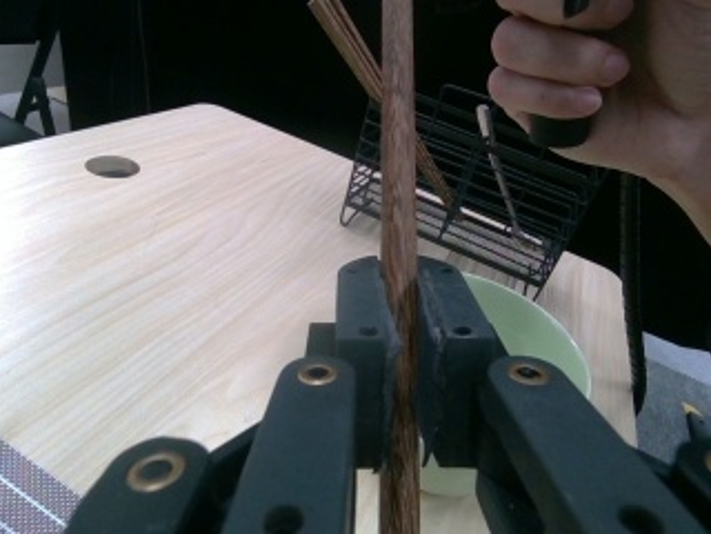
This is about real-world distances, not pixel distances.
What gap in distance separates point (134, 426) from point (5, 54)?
1723 mm

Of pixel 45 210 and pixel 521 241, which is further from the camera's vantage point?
pixel 521 241

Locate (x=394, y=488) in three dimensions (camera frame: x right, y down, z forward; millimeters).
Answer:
(7, 38, 83)

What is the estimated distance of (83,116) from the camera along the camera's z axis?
146.4cm

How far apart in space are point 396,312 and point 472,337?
0.070 ft

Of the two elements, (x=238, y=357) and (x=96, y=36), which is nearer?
(x=238, y=357)

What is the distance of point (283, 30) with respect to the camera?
127.0 centimetres

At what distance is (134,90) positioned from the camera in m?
1.479

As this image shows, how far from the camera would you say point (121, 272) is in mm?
353

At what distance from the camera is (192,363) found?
30.1 centimetres

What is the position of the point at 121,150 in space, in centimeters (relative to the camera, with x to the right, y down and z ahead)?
(-25.0, -12.5, 50.9)

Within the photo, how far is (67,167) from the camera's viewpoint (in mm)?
452

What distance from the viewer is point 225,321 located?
0.339m

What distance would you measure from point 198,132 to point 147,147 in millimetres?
85

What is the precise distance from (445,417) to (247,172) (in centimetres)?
49.7

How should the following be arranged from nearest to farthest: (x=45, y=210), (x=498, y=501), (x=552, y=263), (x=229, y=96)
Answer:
(x=498, y=501)
(x=45, y=210)
(x=552, y=263)
(x=229, y=96)

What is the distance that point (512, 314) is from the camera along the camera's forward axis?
29.9 cm

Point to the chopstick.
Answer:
[396, 134]
